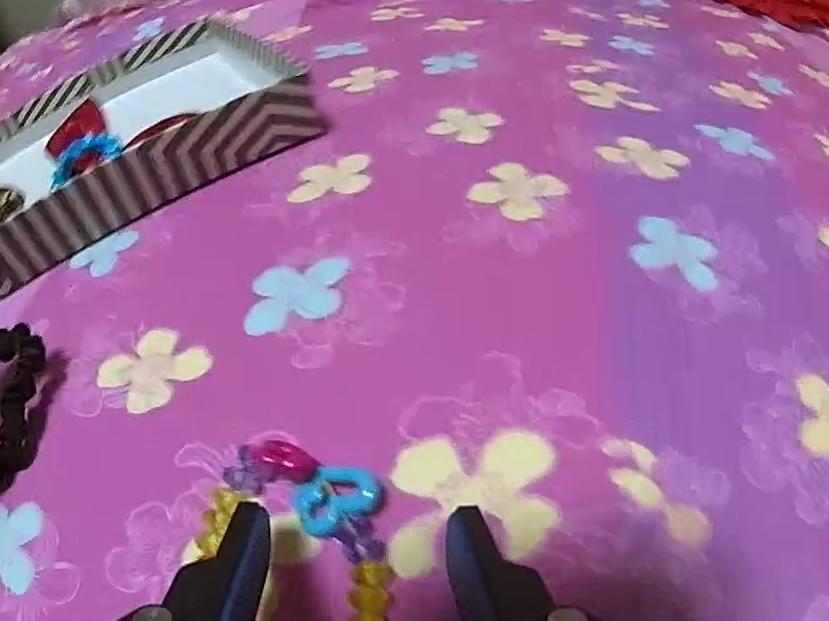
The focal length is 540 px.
| range to the blue charm at (339, 491) | 0.141 metres |
| the pink charm at (286, 459) to the striped box at (276, 116) straight line | 0.182 metres |
| foreground pick, the striped box at (276, 116) vs the pink charm at (286, 459) | The pink charm |
| true length of the blue charm at (339, 491) | 0.023 metres |
